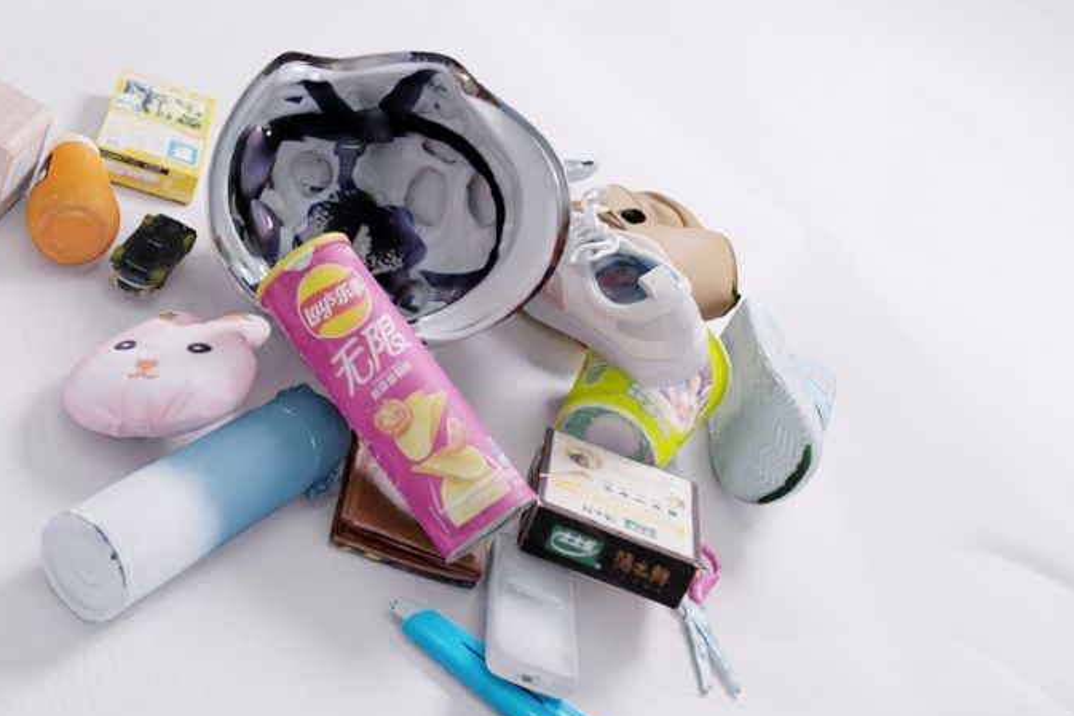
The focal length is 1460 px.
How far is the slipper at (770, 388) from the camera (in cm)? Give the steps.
Edges: (768, 310), (737, 499)
Physical size parallel to the image plane ≈ 15.0 cm
Size in the image = √((768 − 737)² + (499 − 310)²) = 192 px
Distance = focal length × physical size ÷ size in the image = 1460 × 15.0 ÷ 192 = 114.1 cm
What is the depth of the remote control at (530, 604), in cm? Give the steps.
Edges: (512, 532), (512, 683)
Physical size parallel to the image plane ≈ 9.3 cm
Size in the image = 683 − 532 = 151 px
Distance = focal length × physical size ÷ size in the image = 1460 × 9.3 ÷ 151 = 89.9 cm
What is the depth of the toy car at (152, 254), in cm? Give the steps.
Edges: (177, 219), (121, 290)
Physical size parallel to the image plane ≈ 6.6 cm
Size in the image = √((177 − 121)² + (290 − 219)²) = 90 px
Distance = focal length × physical size ÷ size in the image = 1460 × 6.6 ÷ 90 = 107.1 cm
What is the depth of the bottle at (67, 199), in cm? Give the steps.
Edges: (73, 133), (73, 266)
Physical size parallel to the image plane ≈ 9.8 cm
Size in the image = 266 − 133 = 133 px
Distance = focal length × physical size ÷ size in the image = 1460 × 9.8 ÷ 133 = 107.6 cm
